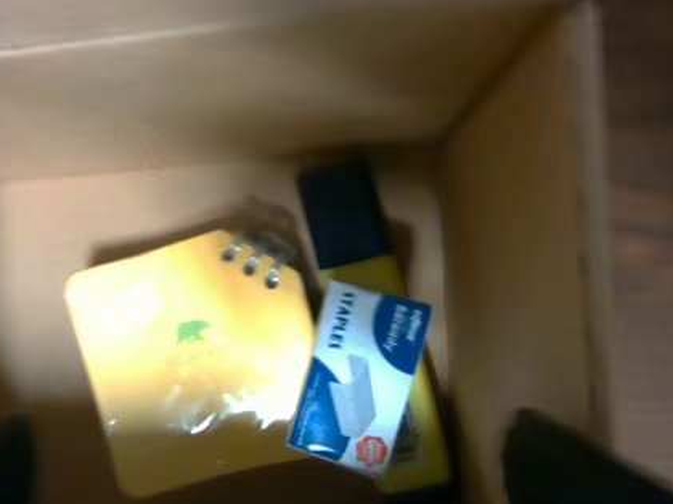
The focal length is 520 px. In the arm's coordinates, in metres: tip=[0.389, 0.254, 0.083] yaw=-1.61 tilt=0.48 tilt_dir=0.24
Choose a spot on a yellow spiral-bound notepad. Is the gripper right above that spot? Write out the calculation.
Yellow spiral-bound notepad: pixel (191, 313)
Spot straight below the gripper: (297, 376)
Error right in the picture: about -0.036 m
Error up in the picture: about 0.020 m
Picture right, in the arm's axes = (cos(yaw), sin(yaw)) = (cos(-1.61), sin(-1.61)) = (-0.039, -0.999)
Picture up, in the arm's axes = (-sin(yaw), cos(yaw)) = (0.999, -0.039)
Move = error right * picture right + error up * picture up = -0.036 * (-0.039, -0.999) + 0.020 * (0.999, -0.039) = (0.021, 0.035) m
Goal = tip + move = (0.389, 0.254) + (0.021, 0.035) = (0.410, 0.289) m
Distance to move = sqrt(0.021^2 + 0.035^2) = 0.041 m
Lined up (within 0.02 m)? 0.041 >= 0.02, so no
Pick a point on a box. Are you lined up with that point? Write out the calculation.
Box: pixel (373, 325)
Spot straight below the gripper: (297, 376)
Error right in the picture: about 0.022 m
Error up in the picture: about 0.019 m
Picture right, in the arm's axes = (cos(yaw), sin(yaw)) = (cos(-1.61), sin(-1.61)) = (-0.039, -0.999)
Picture up, in the arm's axes = (-sin(yaw), cos(yaw)) = (0.999, -0.039)
Move = error right * picture right + error up * picture up = 0.022 * (-0.039, -0.999) + 0.019 * (0.999, -0.039) = (0.018, -0.023) m
Goal = tip + move = (0.389, 0.254) + (0.018, -0.023) = (0.407, 0.231) m
Distance to move = sqrt(0.018^2 + (-0.023)^2) = 0.029 m
Lined up (within 0.02 m)? 0.029 >= 0.02, so no
